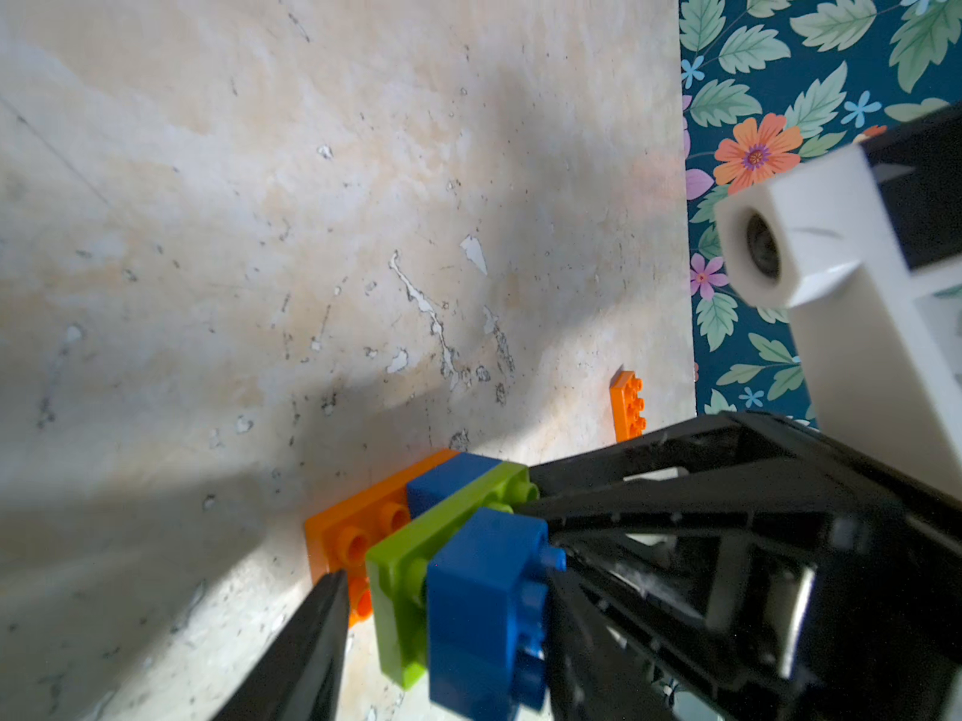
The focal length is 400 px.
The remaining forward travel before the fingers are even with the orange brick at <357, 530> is 2.0 centimeters.
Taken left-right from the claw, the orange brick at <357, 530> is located 2.6 centimeters left.
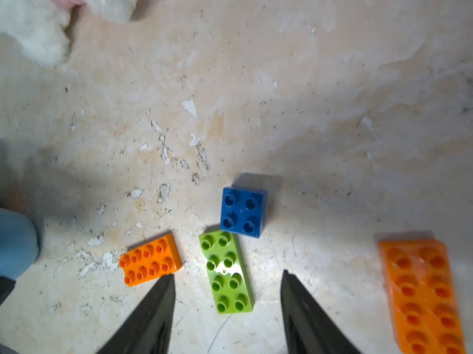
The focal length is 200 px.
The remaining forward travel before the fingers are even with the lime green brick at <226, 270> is 5.2 centimeters.
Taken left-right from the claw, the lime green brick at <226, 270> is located 0.4 centimeters right.
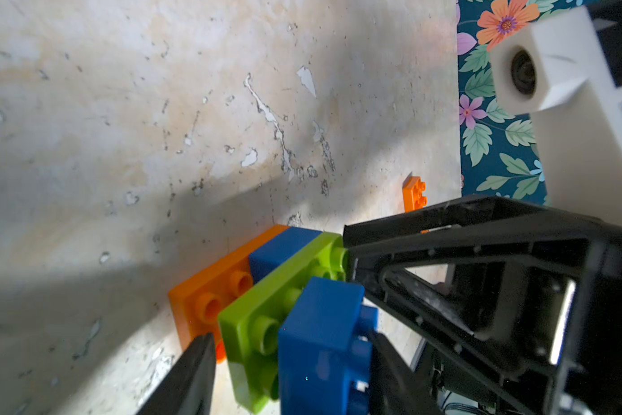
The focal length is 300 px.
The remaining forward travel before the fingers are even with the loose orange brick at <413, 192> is 21.0 centimeters.
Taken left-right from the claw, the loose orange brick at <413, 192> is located 12.4 centimeters right.
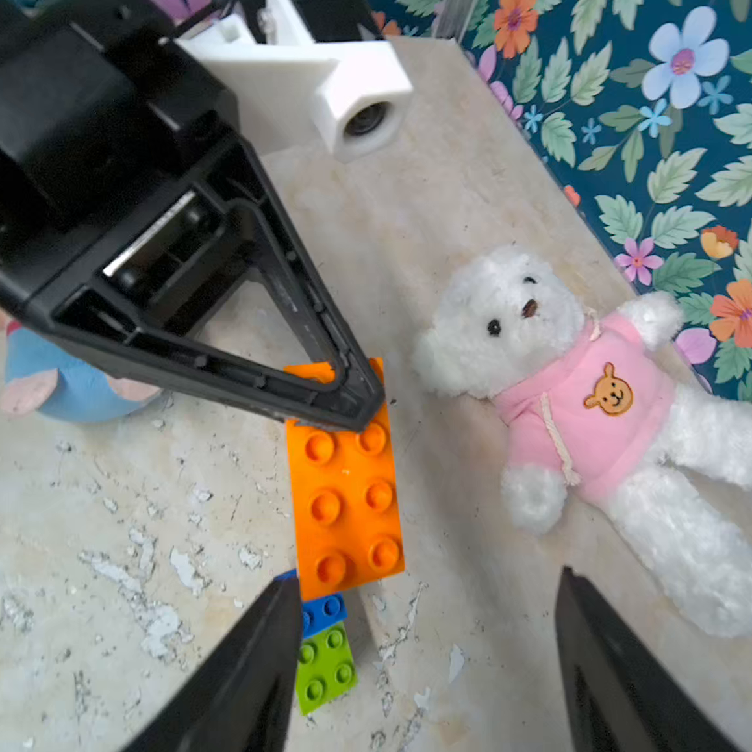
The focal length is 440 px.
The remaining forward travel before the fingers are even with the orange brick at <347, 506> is 3.3 centimeters.
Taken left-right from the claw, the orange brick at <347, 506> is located 2.1 centimeters left.
